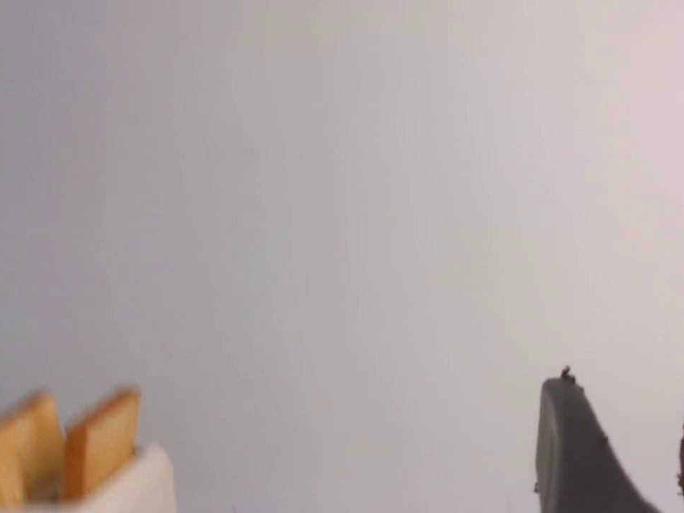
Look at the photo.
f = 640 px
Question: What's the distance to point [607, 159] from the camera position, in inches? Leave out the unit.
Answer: 25.5

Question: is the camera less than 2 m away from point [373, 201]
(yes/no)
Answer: Yes

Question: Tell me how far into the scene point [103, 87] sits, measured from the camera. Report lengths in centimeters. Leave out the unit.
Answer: 65.3

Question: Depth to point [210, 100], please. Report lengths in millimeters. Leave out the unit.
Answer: 651

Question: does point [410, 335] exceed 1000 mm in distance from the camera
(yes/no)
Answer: No

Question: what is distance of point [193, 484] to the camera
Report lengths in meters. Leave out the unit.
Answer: 0.725

